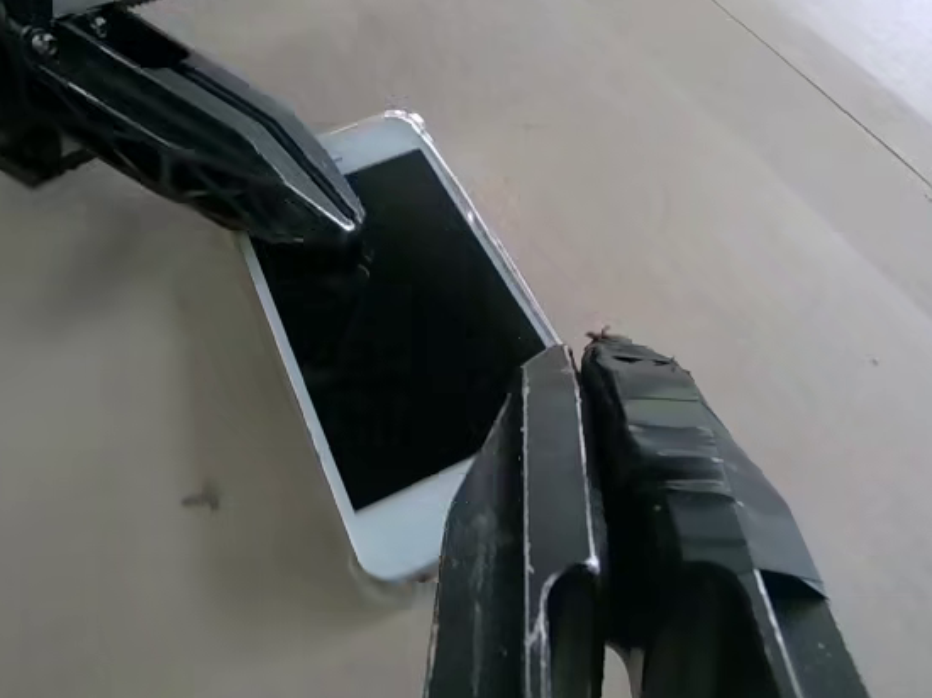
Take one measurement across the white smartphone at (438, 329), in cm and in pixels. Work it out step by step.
Actual span ≈ 5.8 cm
Opposite edges: (292, 385), (531, 295)
Span in the image = √((531 − 292)² + (385 − 295)²) = 255 px
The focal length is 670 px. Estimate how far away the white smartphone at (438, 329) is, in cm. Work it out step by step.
Depth = focal length × actual span ÷ span in the image = 670 × 5.8 ÷ 255 = 15.2 cm
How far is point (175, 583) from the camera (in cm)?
12.7
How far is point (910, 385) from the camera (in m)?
0.153
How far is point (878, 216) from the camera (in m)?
0.180
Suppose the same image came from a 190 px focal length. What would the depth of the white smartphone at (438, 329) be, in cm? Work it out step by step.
Depth = focal length × actual span ÷ span in the image = 190 × 5.8 ÷ 255 = 4.3 cm
